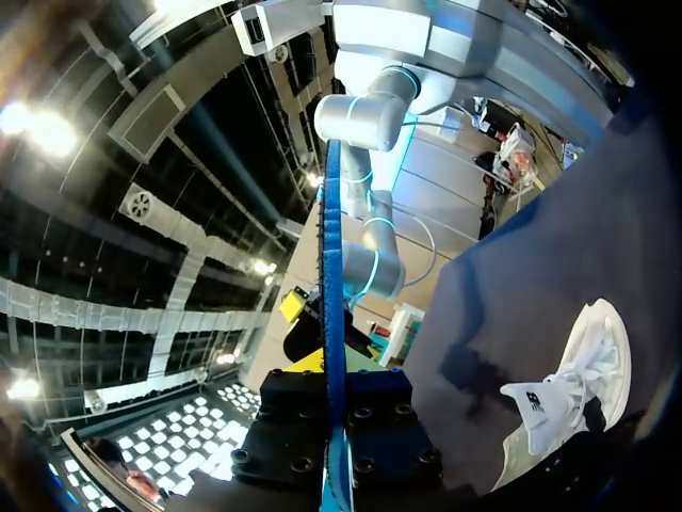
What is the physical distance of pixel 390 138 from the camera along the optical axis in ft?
1.34

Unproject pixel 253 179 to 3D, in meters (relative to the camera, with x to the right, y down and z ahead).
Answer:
(-2.105, -1.997, 4.976)

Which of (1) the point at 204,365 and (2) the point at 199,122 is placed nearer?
(2) the point at 199,122

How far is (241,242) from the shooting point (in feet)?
18.59

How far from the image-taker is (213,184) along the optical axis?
4.13 metres

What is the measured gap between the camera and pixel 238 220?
5275 mm

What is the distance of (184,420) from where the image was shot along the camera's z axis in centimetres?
407.2

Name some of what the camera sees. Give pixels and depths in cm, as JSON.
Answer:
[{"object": "blue insole", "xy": [331, 277], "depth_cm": 8.3}]

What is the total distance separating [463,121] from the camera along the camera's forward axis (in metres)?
2.09

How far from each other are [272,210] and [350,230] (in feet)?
14.87

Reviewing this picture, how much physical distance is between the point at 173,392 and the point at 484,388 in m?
7.50

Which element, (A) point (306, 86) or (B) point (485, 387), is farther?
(A) point (306, 86)

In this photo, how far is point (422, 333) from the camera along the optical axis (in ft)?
2.91

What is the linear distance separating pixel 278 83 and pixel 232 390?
8974 mm

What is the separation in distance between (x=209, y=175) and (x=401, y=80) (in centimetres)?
467.3

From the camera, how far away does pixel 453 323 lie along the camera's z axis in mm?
632

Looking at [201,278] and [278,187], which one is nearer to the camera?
[201,278]

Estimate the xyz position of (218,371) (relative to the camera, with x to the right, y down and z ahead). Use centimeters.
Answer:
(-415.0, 380.4, 631.1)
